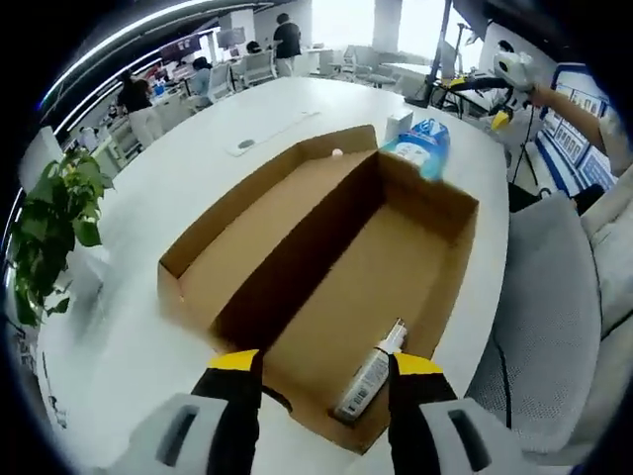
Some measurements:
### How far from the camera would you say the small tube at <368, 381> is? Use a full sentence.
The distance between the lens and the small tube at <368, 381> is 17.1 cm.

### How far away does the shoe box at <326, 287> sit from the point where this was shot? Use a full sentence.
The estimated depth of the shoe box at <326, 287> from the camera is 25.0 cm.

### Where along the depth axis is the desk at <198, 178>, counting from the camera? Tell me briefly.
The depth at the desk at <198, 178> is 37.3 cm.

### What's the distance from my viewpoint to pixel <292, 309>? Use a full sentence.
Seen from the camera, pixel <292, 309> lies at a depth of 23.6 cm.

### Can you measure the shoe box at <326, 287> to the desk at <198, 178>? Use a full sentence.
distance from the shoe box at <326, 287> to the desk at <198, 178> is roughly 37.3 cm

### Please tell me the depth of pixel <374, 277> as seen from the camera. Tell me briefly.
The depth of pixel <374, 277> is 25.6 cm.

### Pixel <294, 120> is how far from the camera? Tell me briefly.
From the lens, pixel <294, 120> is about 48.1 cm away.

